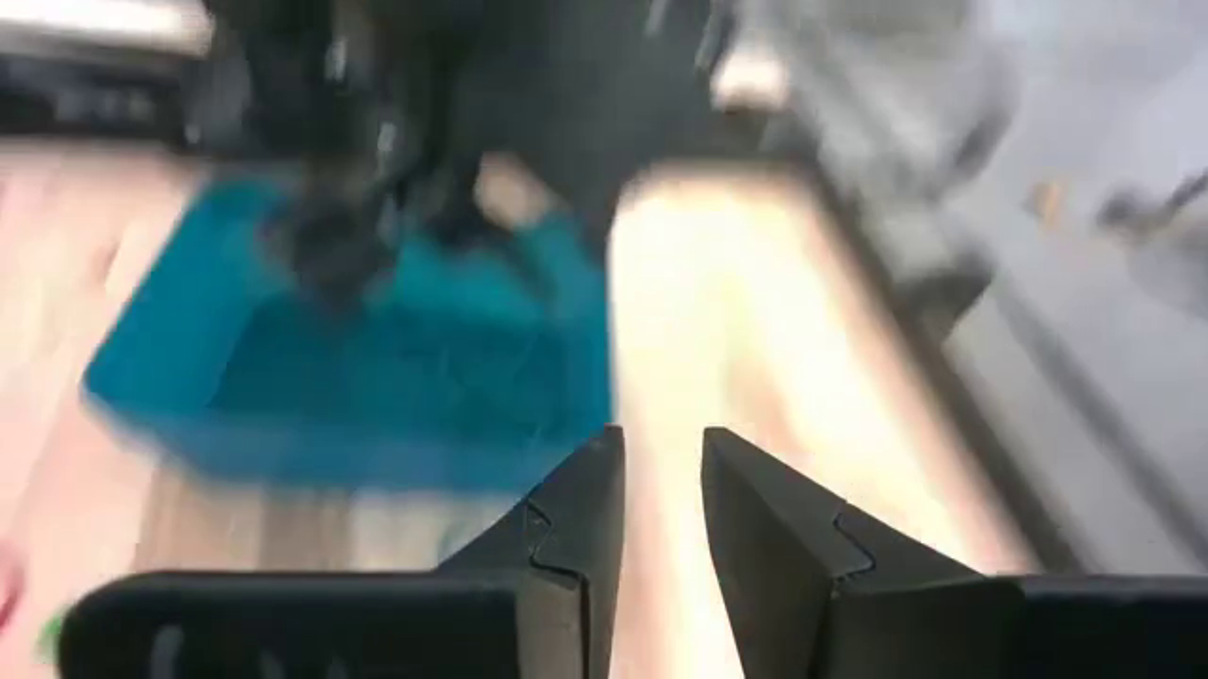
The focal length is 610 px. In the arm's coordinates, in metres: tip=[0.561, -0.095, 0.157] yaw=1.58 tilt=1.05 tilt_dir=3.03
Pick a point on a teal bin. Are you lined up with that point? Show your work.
Teal bin: pixel (359, 378)
Spot straight below the gripper: (546, 657)
Offset right in the image ≈ -0.100 m
Offset up in the image ≈ 0.120 m
Image right, in the arm's axes = (cos(yaw), sin(yaw)) = (cos(1.58), sin(1.58)) = (-0.009, 1.000)
Image up, in the arm's axes = (-sin(yaw), cos(yaw)) = (-1.000, -0.009)
Move = offset right × image right + offset up × image up = -0.100 × (-0.009, 1.000) + 0.120 × (-1.000, -0.009) = (-0.119, -0.101) m
Goal = tip + move = (0.561, -0.095) + (-0.119, -0.101) = (0.442, -0.196) m
Distance to move = √((-0.119)² + (-0.101)²) = 0.156 m
Lined up (within 0.02 m)? 0.156 ≥ 0.02, so no
